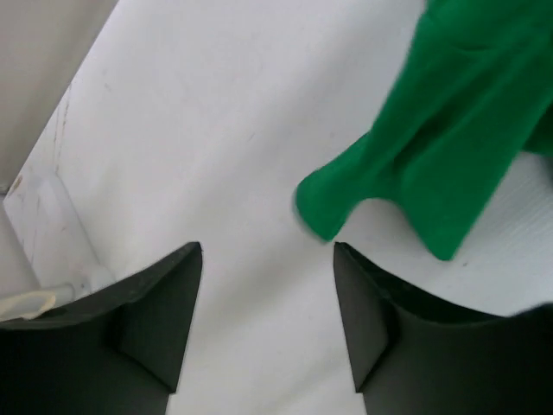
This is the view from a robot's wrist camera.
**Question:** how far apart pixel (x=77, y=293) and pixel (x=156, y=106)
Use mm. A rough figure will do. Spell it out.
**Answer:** two hundred forty millimetres

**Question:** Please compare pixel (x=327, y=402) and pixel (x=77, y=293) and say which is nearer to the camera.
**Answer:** pixel (x=327, y=402)

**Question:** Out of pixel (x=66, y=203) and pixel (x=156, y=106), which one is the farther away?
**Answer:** pixel (x=66, y=203)

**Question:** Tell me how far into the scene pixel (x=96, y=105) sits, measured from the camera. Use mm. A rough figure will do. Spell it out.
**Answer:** four hundred thirty-seven millimetres

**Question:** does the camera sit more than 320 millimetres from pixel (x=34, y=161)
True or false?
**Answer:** true

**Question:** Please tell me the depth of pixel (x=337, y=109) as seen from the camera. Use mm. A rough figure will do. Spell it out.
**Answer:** two hundred ninety-four millimetres

